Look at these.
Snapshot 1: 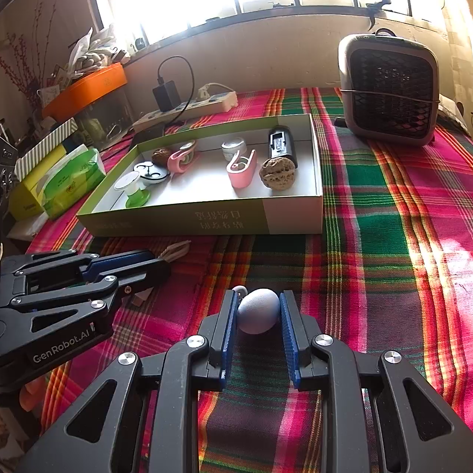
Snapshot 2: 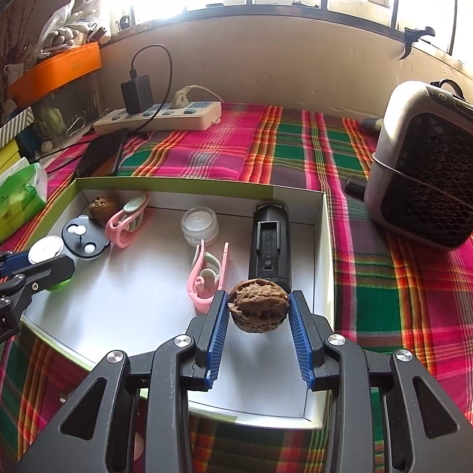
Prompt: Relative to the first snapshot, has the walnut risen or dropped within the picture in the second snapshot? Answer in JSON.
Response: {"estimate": "dropped"}

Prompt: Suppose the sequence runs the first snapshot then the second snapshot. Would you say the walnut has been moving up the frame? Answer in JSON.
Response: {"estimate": "no"}

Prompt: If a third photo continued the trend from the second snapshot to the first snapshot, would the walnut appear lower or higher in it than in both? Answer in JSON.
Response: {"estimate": "higher"}

